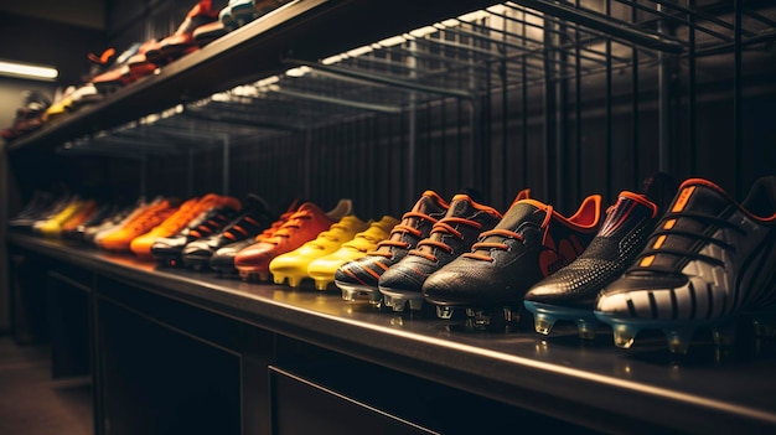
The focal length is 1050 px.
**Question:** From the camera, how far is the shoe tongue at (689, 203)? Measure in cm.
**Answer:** 106 cm

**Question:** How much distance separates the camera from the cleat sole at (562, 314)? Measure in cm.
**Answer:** 107 cm

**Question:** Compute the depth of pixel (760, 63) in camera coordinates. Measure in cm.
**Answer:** 156 cm

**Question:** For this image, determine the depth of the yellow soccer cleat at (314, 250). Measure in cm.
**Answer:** 160 cm

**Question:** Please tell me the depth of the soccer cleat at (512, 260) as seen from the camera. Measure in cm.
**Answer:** 116 cm

